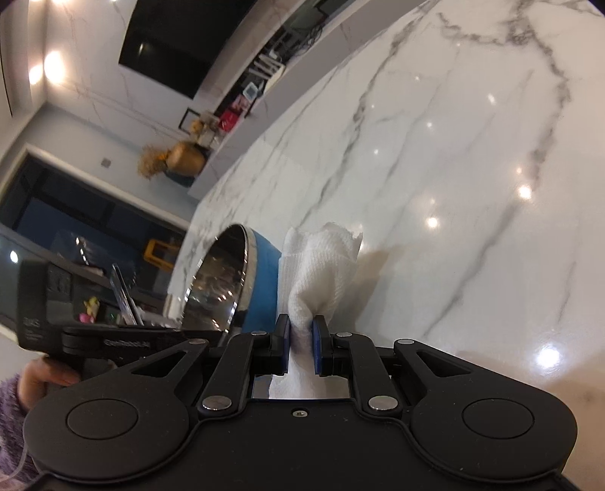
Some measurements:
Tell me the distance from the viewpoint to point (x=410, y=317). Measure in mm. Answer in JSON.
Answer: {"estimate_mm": 146}
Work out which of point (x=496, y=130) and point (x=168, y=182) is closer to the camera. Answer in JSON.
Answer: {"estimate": "point (x=496, y=130)"}
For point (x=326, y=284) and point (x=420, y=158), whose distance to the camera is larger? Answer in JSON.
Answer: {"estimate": "point (x=420, y=158)"}
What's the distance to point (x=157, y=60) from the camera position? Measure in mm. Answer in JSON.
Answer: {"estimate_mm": 1416}
